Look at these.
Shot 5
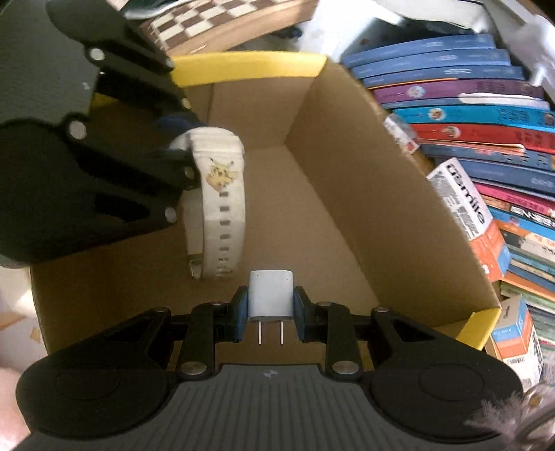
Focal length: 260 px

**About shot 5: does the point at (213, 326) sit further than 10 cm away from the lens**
No.

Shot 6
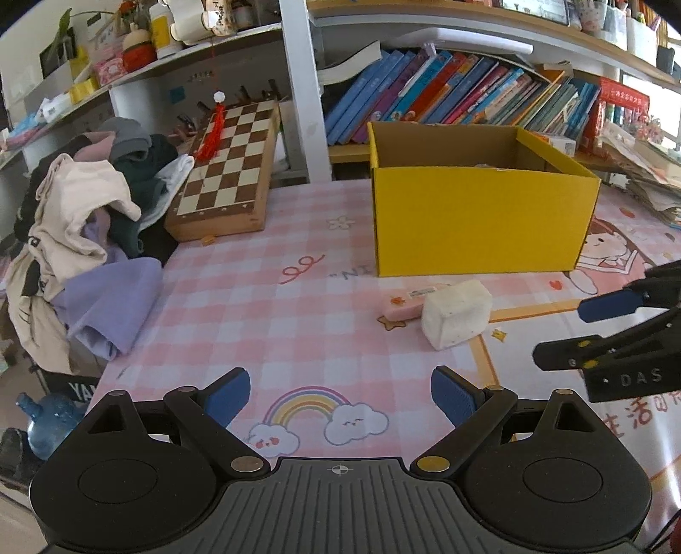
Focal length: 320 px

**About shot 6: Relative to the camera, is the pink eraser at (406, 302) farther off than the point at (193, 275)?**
No.

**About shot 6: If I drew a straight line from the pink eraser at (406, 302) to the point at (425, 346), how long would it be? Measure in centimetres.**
About 4.1 cm.

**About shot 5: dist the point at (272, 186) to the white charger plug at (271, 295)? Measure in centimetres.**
About 14.0 cm.

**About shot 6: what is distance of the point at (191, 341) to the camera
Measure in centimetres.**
About 28.5 cm.

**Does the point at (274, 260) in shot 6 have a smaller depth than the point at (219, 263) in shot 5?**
No.

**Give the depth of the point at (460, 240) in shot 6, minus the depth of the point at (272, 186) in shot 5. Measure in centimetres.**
3.9 cm.

